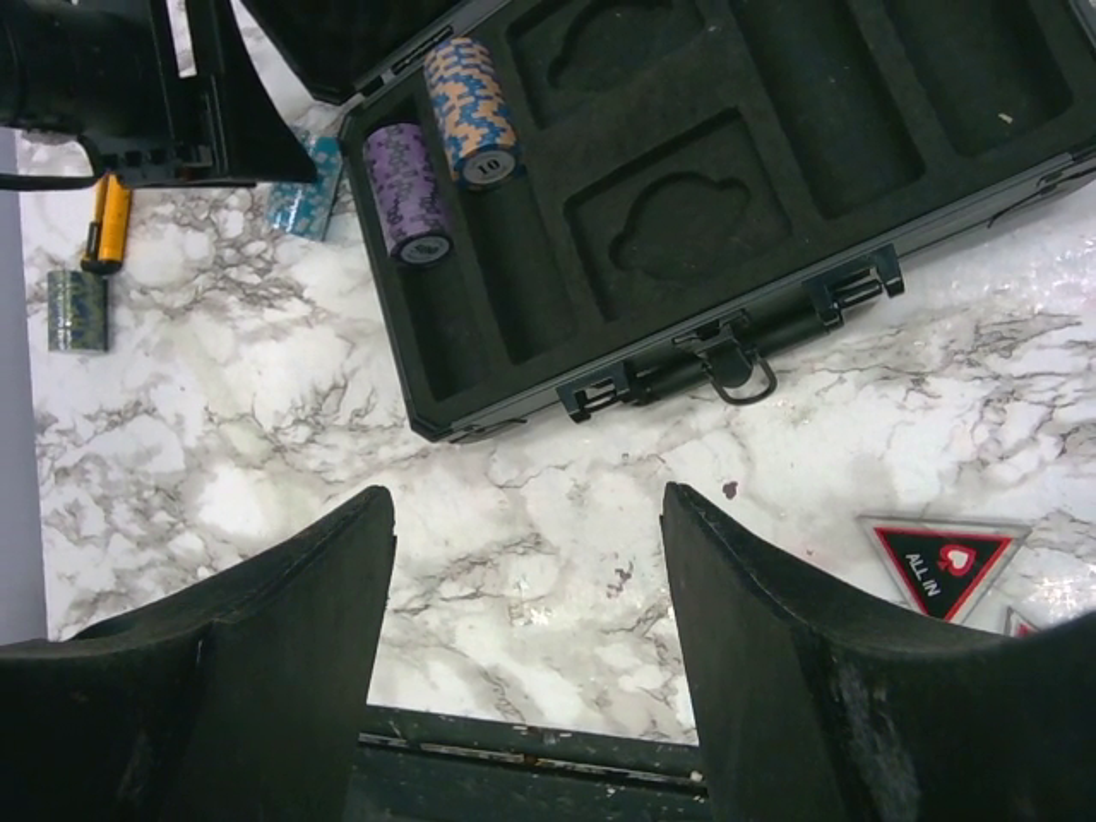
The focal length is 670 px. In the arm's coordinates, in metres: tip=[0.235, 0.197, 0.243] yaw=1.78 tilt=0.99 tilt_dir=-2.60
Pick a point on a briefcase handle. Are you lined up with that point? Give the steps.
Briefcase handle: at (740, 363)
Where the gripper would land, going straight down: (741, 464)
Gap right in the picture ≈ 0.010 m
Gap up in the picture ≈ 0.049 m
Picture right, in the arm's axes = (cos(yaw), sin(yaw)) = (cos(1.78), sin(1.78)) = (-0.208, 0.978)
Picture up, in the arm's axes = (-sin(yaw), cos(yaw)) = (-0.978, -0.208)
Move = gap right * picture right + gap up * picture up = 0.010 * (-0.208, 0.978) + 0.049 * (-0.978, -0.208) = (-0.050, 0.000) m
Goal = tip + move = (0.235, 0.197) + (-0.050, 0.000) = (0.185, 0.197) m
Length of the move = sqrt((-0.050)^2 + 0.000^2) = 0.050 m
Lined up (within 0.02 m)? 0.050 >= 0.02, so no
